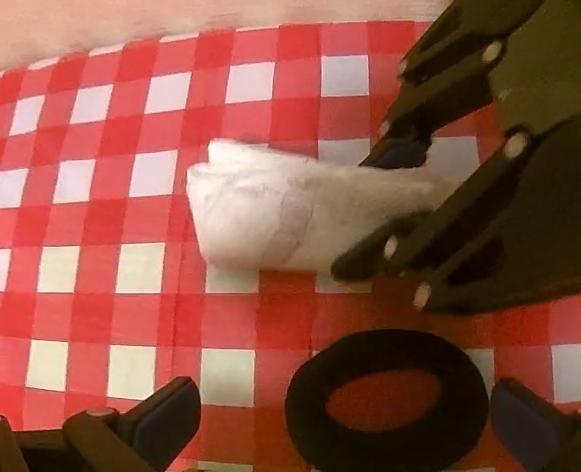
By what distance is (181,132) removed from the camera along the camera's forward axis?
0.939ft

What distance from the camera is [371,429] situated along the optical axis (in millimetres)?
208

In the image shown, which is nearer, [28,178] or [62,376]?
[62,376]

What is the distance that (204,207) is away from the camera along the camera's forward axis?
22.3 centimetres

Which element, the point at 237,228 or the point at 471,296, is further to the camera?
the point at 237,228

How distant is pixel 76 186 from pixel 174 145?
0.07 m

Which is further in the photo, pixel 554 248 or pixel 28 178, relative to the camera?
pixel 28 178

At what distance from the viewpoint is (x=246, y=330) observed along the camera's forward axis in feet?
0.78

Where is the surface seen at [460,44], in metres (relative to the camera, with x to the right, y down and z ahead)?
(0.059, -0.069, 0.167)

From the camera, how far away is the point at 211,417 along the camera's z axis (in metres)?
0.23

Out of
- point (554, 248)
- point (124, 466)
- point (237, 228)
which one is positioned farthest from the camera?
point (237, 228)

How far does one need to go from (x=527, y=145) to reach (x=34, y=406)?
26.6 centimetres

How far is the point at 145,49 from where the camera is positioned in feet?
1.04

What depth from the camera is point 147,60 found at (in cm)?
31.3

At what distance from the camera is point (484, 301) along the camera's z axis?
0.430 ft

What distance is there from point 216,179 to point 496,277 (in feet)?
0.43

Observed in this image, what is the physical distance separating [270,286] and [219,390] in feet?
0.18

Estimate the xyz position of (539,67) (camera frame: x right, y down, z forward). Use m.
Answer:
(0.069, -0.049, 0.130)

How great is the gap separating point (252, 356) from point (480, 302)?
0.13 metres

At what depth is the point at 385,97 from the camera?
26.6 cm

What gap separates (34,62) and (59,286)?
0.20m

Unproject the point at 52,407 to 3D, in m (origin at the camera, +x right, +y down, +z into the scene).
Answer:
(-0.130, 0.089, 0.247)

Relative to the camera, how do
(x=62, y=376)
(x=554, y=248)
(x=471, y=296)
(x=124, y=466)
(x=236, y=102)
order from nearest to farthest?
1. (x=124, y=466)
2. (x=554, y=248)
3. (x=471, y=296)
4. (x=62, y=376)
5. (x=236, y=102)
